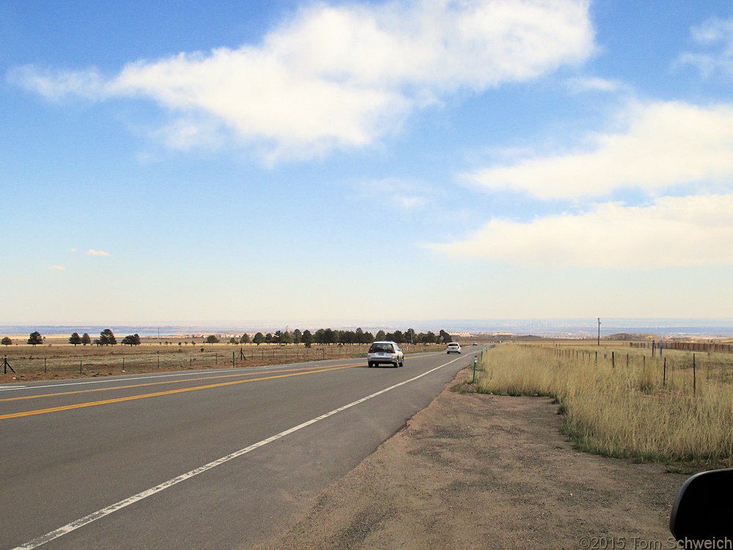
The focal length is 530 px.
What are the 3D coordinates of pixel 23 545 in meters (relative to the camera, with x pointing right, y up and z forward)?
(-3.00, -2.37, 4.67)

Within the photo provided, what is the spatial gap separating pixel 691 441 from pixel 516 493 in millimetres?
3830

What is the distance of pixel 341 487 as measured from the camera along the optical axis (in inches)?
262

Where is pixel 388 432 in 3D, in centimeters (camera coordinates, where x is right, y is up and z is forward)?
(43, -313, 1064)

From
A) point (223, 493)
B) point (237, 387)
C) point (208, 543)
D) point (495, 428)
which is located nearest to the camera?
point (208, 543)

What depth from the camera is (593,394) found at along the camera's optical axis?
514 inches

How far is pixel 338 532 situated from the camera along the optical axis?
5.11 m

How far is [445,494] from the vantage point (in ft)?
20.9

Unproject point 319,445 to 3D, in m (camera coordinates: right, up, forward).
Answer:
(-0.80, -2.92, 9.16)

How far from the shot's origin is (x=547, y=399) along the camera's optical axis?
16250 mm

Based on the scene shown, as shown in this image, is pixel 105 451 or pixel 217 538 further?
pixel 105 451

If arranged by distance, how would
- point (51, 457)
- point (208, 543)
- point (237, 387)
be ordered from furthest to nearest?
point (237, 387), point (51, 457), point (208, 543)

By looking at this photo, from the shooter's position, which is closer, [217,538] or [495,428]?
[217,538]

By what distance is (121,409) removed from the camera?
12703 millimetres

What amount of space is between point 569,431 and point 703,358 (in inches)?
1703

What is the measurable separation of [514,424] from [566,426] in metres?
1.18

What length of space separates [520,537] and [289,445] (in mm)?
4976

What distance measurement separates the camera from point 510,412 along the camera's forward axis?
1350 centimetres

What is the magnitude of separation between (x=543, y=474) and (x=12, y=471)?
7107 mm

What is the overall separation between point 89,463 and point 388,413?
716 centimetres

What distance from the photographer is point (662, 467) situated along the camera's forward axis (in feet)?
25.0

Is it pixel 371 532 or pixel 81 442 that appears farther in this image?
pixel 81 442

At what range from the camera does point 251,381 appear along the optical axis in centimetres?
2092
